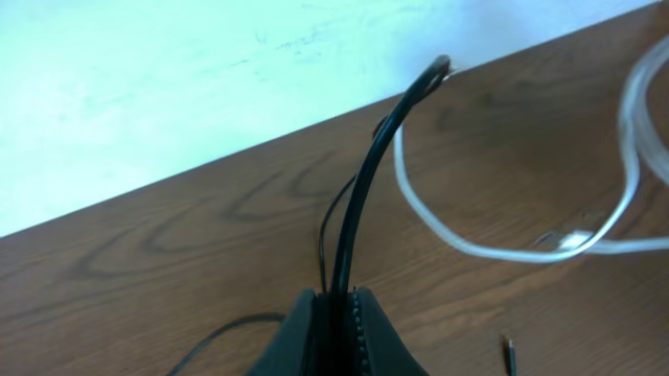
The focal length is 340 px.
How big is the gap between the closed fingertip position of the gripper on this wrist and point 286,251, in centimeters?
32.9

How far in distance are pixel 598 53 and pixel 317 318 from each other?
0.728 metres

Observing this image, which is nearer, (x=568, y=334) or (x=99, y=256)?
(x=568, y=334)

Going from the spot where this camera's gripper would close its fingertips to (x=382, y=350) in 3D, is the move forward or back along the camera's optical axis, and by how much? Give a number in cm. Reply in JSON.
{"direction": "back", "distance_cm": 3.3}

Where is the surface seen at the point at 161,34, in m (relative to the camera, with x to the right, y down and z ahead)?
(-0.185, -0.162, 0.353)

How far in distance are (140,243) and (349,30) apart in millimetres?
387

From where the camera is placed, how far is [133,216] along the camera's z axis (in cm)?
46.1

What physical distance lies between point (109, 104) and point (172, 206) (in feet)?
0.490

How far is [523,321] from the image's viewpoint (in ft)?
1.147

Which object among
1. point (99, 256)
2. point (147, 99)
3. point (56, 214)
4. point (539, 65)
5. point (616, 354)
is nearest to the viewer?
point (616, 354)

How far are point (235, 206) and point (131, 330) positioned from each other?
184 millimetres

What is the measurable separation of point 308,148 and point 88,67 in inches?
10.88

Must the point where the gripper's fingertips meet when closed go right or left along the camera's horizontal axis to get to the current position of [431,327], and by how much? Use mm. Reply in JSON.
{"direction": "right", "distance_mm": 99}

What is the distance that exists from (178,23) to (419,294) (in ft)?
1.272

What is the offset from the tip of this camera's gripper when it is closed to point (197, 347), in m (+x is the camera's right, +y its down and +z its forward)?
(-0.148, 0.136, 0.264)

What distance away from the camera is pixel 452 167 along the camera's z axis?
1.537 feet

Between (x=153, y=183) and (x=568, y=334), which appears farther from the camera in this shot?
(x=153, y=183)

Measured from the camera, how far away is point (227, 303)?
15.12 inches

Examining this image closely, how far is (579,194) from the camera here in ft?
1.404

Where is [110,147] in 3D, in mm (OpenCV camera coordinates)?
(-286, -52, 424)

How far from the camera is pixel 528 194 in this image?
0.434 metres

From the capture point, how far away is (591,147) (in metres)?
0.470

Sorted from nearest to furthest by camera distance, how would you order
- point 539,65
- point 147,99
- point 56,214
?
point 147,99
point 56,214
point 539,65

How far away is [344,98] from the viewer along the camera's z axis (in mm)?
520

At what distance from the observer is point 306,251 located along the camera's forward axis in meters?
0.414

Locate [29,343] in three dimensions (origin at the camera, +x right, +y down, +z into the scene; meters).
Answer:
(-0.343, 0.172, 0.376)
